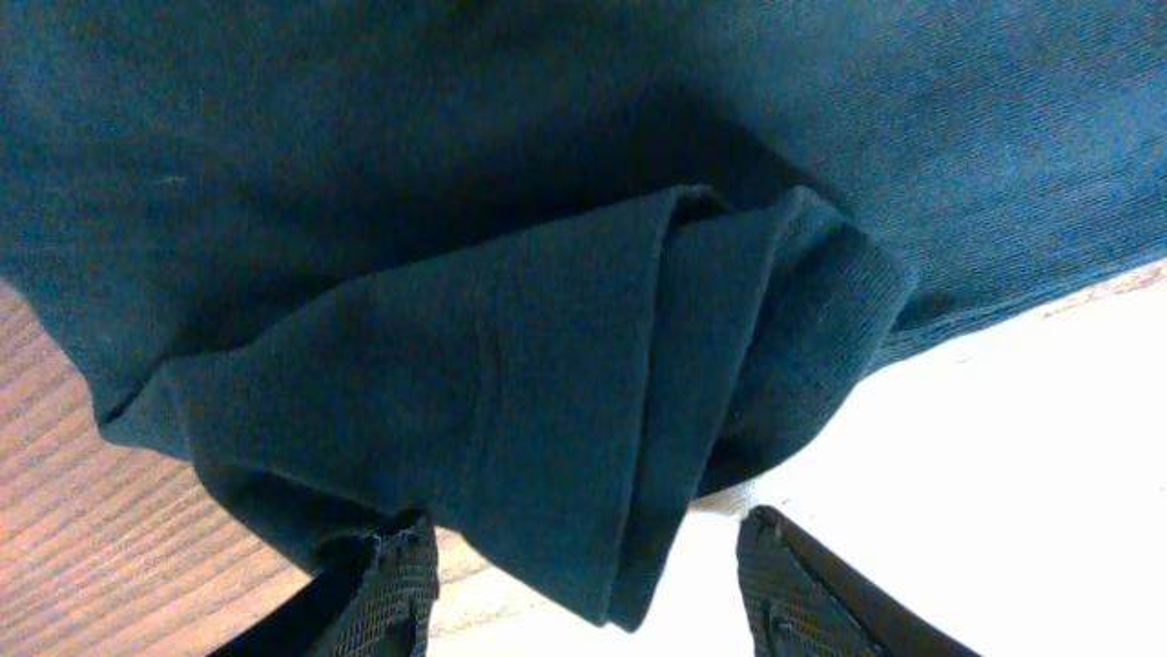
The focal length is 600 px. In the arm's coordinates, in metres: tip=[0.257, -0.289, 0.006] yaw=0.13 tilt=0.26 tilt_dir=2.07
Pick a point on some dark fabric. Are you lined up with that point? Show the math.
Dark fabric: at (480, 263)
Going straight down, the gripper lands at: (581, 539)
Error right in the image ≈ -0.014 m
Error up in the image ≈ 0.044 m
Image right, in the arm's axes = (cos(yaw), sin(yaw)) = (cos(0.13), sin(0.13)) = (0.992, 0.130)
Image up, in the arm's axes = (-sin(yaw), cos(yaw)) = (-0.130, 0.992)
Move = error right × image right + error up × image up = -0.014 × (0.992, 0.130) + 0.044 × (-0.130, 0.992) = (-0.020, 0.042) m
Goal = tip + move = (0.257, -0.289) + (-0.020, 0.042) = (0.237, -0.247) m
Length of the move = √((-0.020)² + 0.042²) = 0.047 m
Lined up (within 0.02 m)? 0.047 ≥ 0.02, so no
